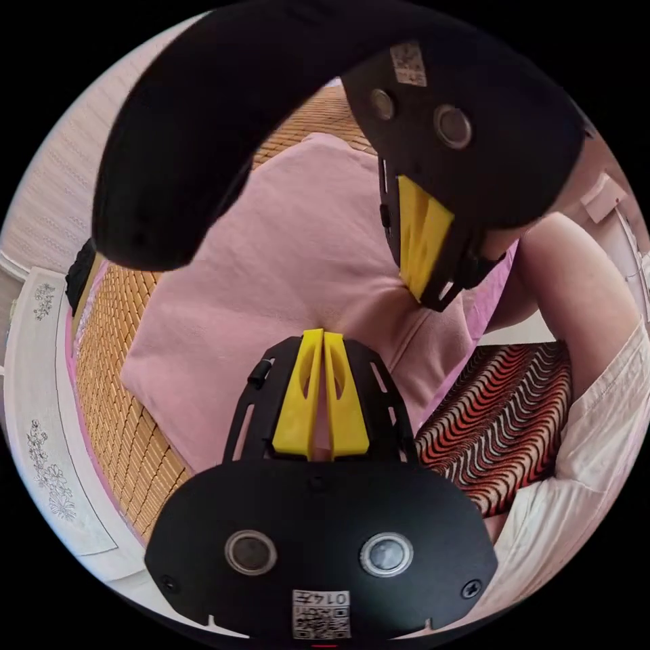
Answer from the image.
Find the depth of the pink shirt at (x=284, y=237). Roughly is fine.
Answer: 17 cm.
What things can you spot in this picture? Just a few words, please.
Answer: Pink cloth, woven mat, two black-and-yellow grippers, zigzag-patterned fabric, person's leg
What is the distance between the camera and pixel (x=402, y=326)? Roughly is fine.
Answer: 16 cm.
Find the depth of pixel (x=201, y=399). Roughly is fine.
Answer: 16 cm.
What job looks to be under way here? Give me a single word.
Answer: Folding
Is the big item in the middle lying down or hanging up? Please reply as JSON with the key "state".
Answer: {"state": "lying down"}
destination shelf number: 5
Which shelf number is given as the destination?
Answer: The destination is shelf number 5.
